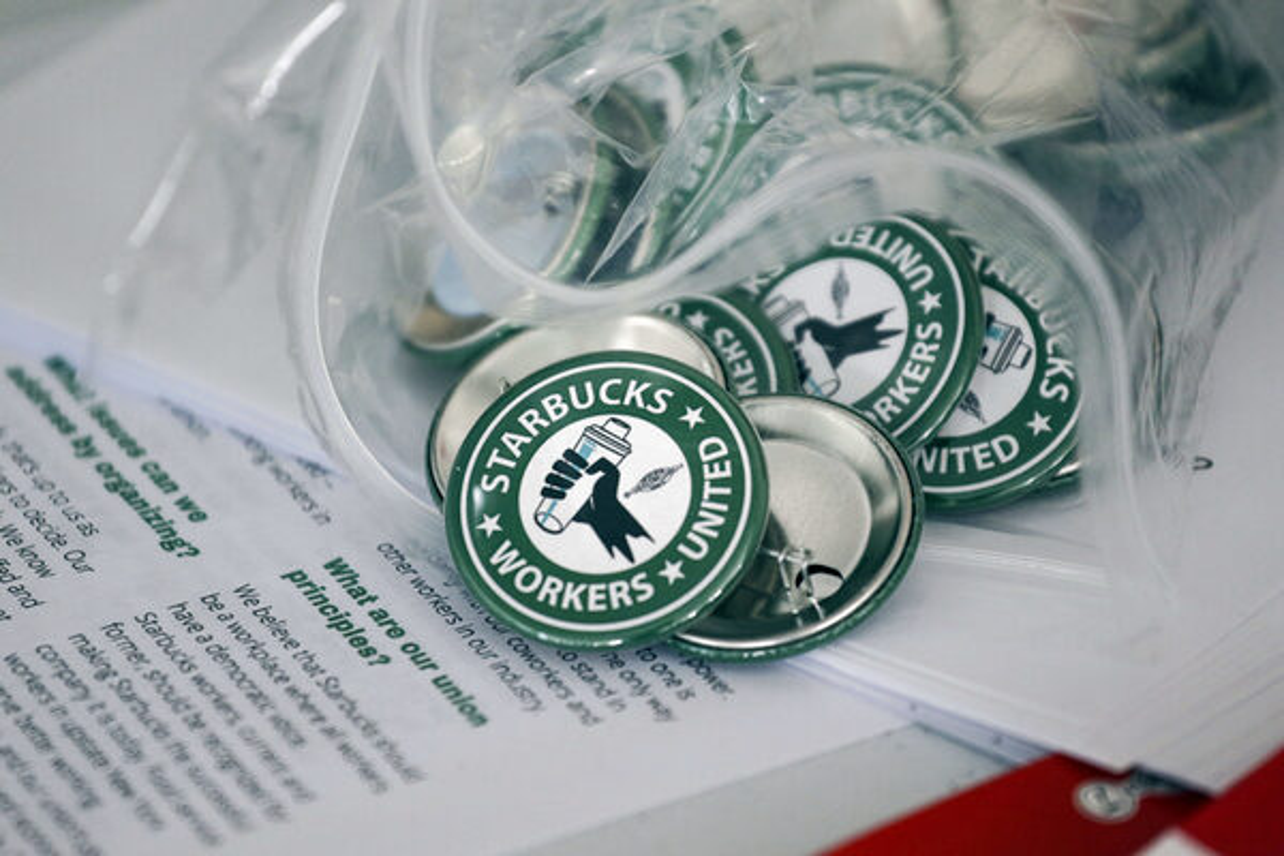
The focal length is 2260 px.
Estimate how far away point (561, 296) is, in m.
0.223
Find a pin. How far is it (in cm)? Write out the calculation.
Position in the image: (608, 501)
Opposite edges: (454, 561), (758, 441)
Span in the image = √((758 - 454)² + (561 - 441)²) = 327 px
True span ≈ 3.2 cm
Depth = focal length · true span / span in the image = 2260 · 3.2 / 327 = 22.1 cm
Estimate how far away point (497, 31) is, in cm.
23.6
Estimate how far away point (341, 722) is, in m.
0.214
